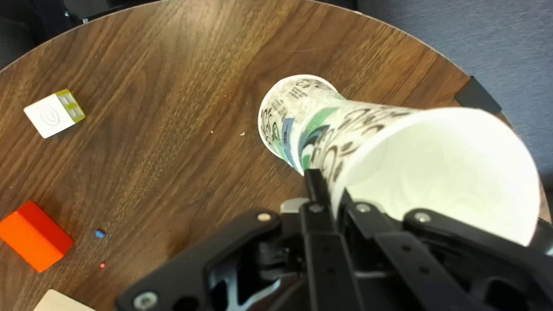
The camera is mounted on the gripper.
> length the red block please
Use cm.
6.0 centimetres.
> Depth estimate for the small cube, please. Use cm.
30.6 centimetres.
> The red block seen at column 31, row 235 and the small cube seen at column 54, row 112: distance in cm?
11.8 centimetres.
